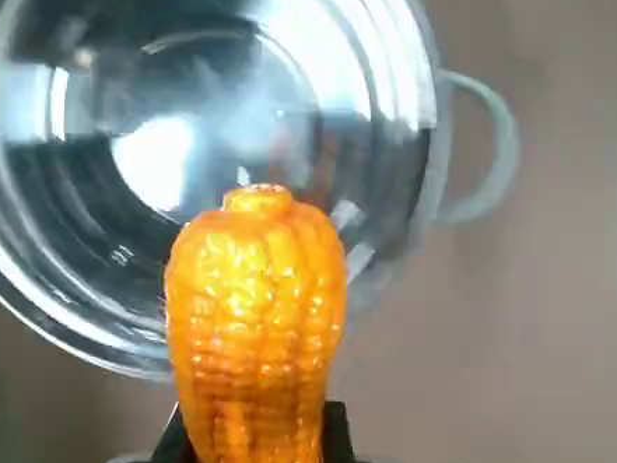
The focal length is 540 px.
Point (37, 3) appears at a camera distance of 27.9 cm.
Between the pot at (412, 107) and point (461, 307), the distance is 18.6 cm.
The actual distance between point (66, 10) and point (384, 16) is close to 17.3 cm.
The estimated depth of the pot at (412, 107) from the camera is 27.5 cm.
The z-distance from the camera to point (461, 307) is 40.4 cm.
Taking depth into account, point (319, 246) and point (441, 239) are 28.3 cm apart.
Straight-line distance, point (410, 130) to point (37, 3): 20.6 cm.
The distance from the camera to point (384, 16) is 24.2 cm.
